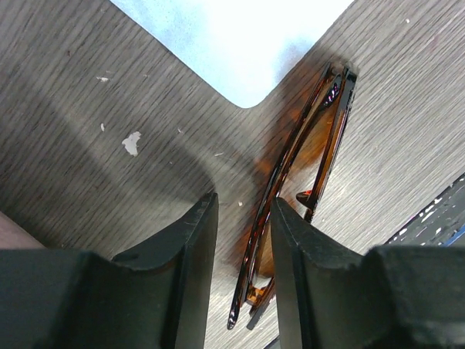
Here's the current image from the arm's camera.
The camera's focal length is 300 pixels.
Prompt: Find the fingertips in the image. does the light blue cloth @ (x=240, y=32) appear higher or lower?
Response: higher

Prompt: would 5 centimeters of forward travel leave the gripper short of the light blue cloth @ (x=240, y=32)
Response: no

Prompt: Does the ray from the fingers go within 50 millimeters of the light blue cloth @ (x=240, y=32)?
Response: no

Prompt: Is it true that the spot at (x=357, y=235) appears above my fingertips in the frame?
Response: no

